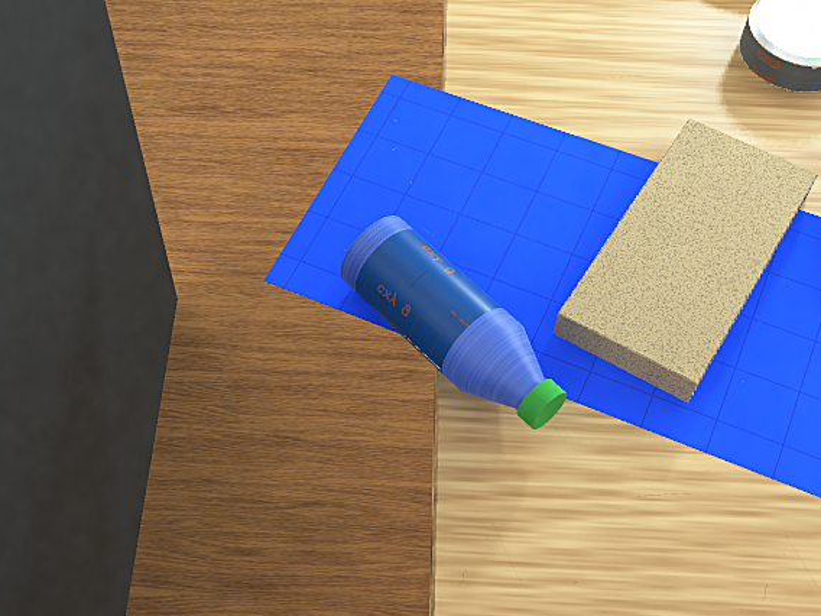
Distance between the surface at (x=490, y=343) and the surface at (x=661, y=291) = 13.3 cm
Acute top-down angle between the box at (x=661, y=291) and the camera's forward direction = 29 degrees
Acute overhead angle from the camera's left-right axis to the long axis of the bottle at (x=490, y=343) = 47 degrees
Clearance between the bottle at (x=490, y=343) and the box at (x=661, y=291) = 3.0 cm
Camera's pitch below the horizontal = 56 degrees
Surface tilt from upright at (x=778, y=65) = 1 degree
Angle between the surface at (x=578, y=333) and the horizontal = 89 degrees
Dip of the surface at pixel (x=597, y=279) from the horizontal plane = 0 degrees
